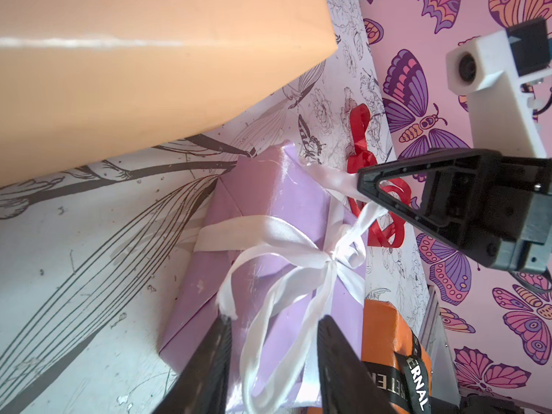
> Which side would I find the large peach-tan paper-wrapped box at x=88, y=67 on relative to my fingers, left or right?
Left, that's it.
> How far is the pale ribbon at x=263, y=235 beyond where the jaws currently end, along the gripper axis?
5.6 cm or so.
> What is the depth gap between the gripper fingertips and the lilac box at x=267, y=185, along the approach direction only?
About 8.0 cm.
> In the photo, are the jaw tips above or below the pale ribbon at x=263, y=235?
In the photo, the jaw tips are below the pale ribbon at x=263, y=235.
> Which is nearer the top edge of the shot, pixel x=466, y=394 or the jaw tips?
The jaw tips are closer to the top edge than pixel x=466, y=394.
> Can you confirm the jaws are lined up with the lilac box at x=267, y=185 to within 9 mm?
no
